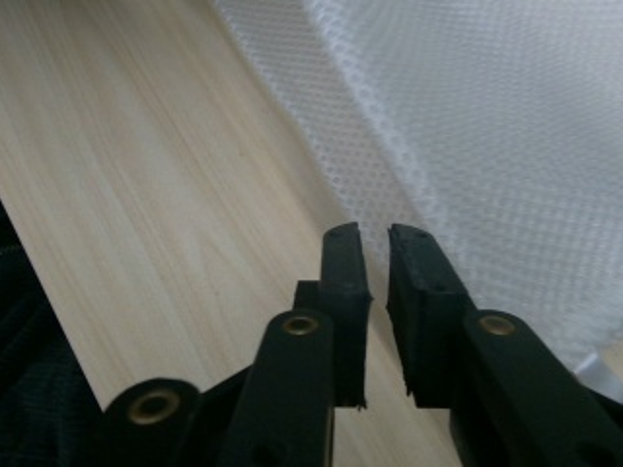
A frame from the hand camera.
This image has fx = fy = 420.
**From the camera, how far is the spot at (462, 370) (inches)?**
around 2.8 inches

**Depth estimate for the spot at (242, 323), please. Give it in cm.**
around 16.5 centimeters

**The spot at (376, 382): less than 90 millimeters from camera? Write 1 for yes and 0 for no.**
0

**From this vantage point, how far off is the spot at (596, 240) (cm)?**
around 14.5 centimeters

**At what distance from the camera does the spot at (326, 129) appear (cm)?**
around 17.3 centimeters

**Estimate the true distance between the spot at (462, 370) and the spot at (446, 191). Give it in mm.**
around 99 millimeters

